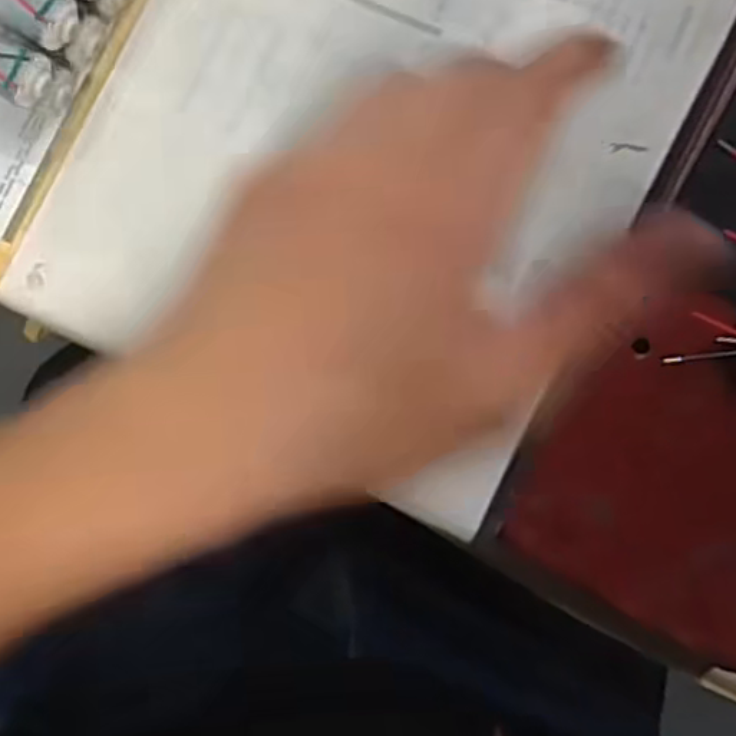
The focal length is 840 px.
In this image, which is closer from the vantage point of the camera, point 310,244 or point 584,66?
point 310,244

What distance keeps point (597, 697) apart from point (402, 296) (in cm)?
29.3

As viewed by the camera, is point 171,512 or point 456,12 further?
point 456,12

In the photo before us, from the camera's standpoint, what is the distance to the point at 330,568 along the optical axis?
41.7 cm

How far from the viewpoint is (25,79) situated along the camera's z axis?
265 mm

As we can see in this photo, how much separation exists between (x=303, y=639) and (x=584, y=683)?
12.7 cm

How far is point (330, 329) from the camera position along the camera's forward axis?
204 mm

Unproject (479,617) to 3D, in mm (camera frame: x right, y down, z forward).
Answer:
(47, 111, 426)

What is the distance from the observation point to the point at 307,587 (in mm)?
415

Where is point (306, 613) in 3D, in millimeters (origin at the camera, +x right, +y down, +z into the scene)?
(-32, 111, 414)

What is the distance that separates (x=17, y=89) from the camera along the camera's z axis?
0.873 ft

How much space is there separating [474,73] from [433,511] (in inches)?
6.18

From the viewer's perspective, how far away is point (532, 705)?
422 millimetres

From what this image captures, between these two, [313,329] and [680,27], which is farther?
[680,27]

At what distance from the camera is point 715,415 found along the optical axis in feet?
0.96

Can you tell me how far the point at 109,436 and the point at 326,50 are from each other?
0.17 meters

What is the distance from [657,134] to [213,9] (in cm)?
16.8

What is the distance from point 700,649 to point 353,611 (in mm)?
167

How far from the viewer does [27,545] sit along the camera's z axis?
9.31 inches

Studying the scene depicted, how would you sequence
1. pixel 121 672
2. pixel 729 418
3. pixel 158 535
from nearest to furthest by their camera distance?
pixel 158 535, pixel 729 418, pixel 121 672

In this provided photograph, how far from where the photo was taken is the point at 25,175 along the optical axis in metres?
0.30

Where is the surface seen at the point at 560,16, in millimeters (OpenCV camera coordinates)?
(69, -128, 308)

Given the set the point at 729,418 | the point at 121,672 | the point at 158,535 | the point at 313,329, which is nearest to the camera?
the point at 313,329
